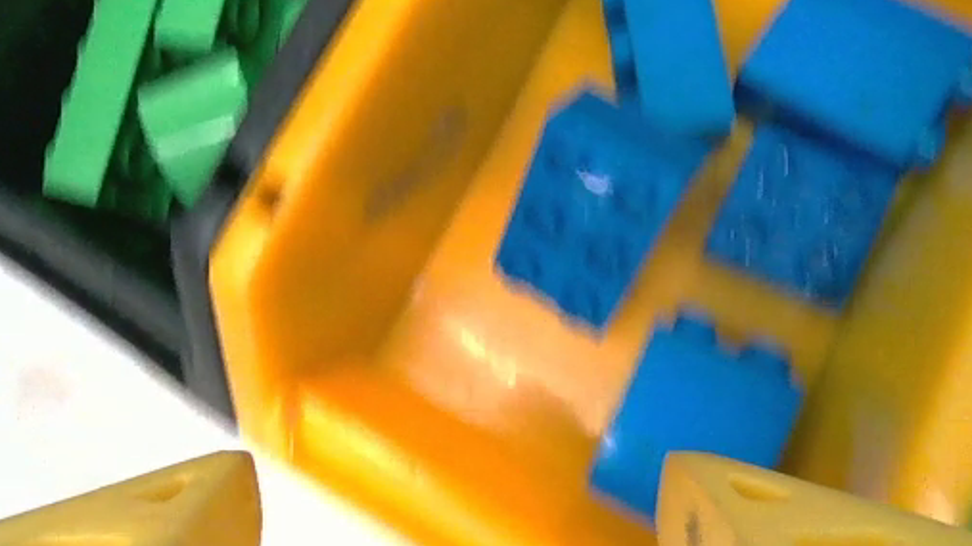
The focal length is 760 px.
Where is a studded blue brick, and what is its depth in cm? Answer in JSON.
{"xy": [604, 182], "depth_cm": 15.7}
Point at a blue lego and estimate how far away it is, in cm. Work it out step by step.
Position in the image: (698, 397)
Endpoints: (626, 391), (776, 464)
Size in the image = sqrt((776 - 626)**2 + (464 - 391)**2) = 167 px
True size ~ 3.2 cm
Distance = focal length * true size / size in the image = 760 * 3.2 / 167 = 14.6 cm
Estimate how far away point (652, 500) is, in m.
0.151
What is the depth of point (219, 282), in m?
0.138
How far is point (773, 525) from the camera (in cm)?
7.0
